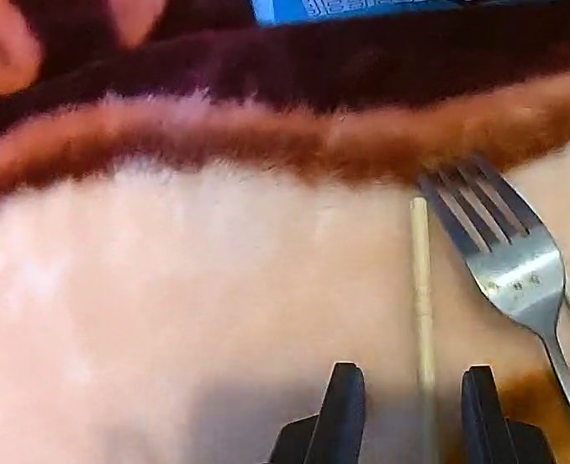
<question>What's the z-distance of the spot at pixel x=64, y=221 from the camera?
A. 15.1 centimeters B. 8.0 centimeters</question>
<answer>A</answer>
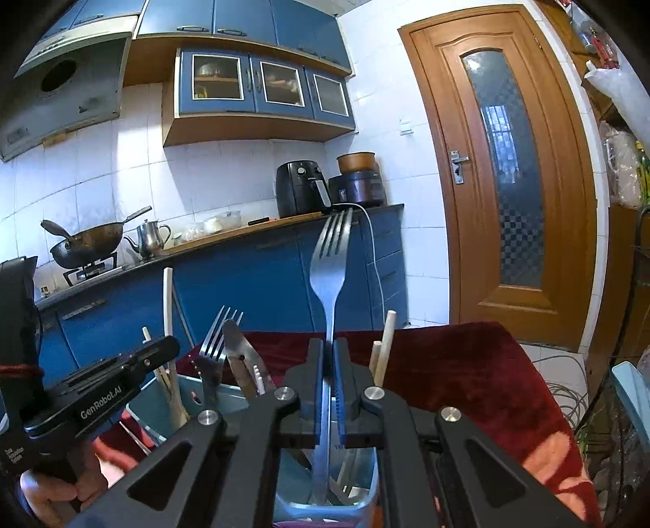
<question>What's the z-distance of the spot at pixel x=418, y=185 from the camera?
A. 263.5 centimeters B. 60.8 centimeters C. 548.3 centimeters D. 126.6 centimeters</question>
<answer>D</answer>
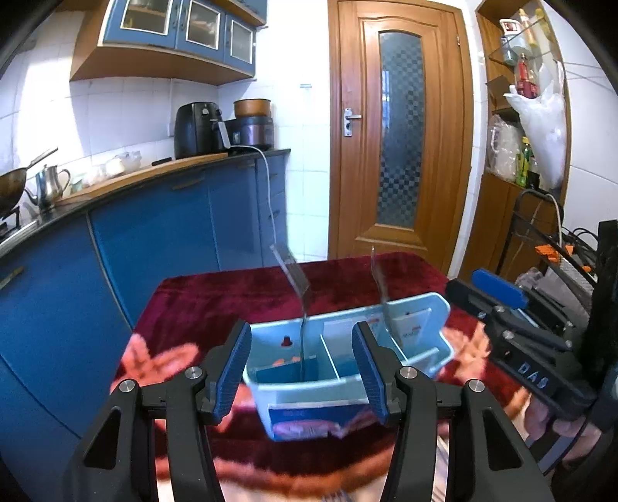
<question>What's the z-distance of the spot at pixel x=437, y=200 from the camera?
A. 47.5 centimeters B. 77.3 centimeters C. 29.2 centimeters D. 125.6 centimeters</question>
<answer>D</answer>
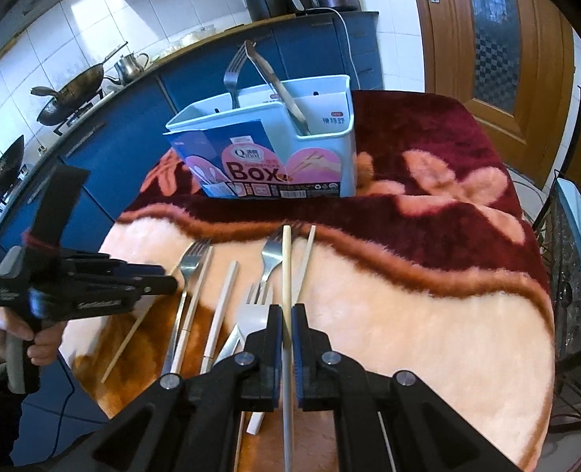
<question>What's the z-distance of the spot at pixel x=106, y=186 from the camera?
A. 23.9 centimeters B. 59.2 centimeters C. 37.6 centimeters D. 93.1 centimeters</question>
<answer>B</answer>
